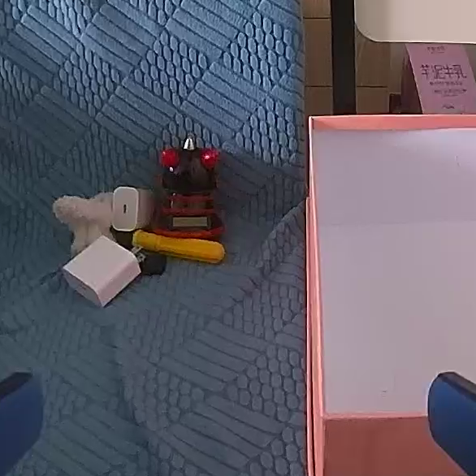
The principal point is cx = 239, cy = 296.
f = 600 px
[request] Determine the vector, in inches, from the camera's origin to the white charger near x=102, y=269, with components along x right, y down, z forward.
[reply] (-4.6, 1.0, 20.1)
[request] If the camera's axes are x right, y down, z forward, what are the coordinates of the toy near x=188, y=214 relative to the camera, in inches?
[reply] (-1.8, -0.9, 21.8)
